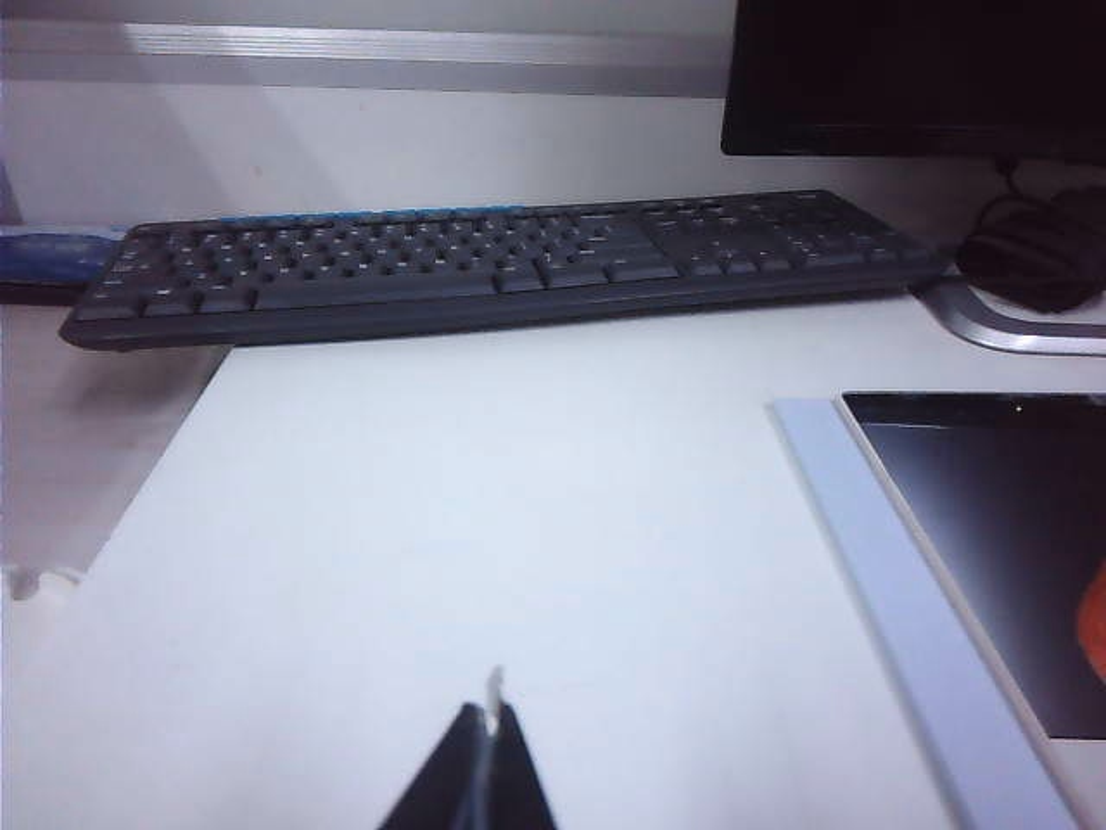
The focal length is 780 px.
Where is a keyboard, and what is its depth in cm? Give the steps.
Pixel: (502, 258)
Edges: (86, 290), (925, 248)
Span in the image = sqrt((925 - 86)^2 + (290 - 248)^2) = 840 px
True span: about 43.0 cm
Depth = focal length * true span / span in the image = 780 * 43.0 / 840 = 39.9 cm
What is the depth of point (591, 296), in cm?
38.5
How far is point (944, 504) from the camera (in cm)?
28.1
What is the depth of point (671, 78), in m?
0.54
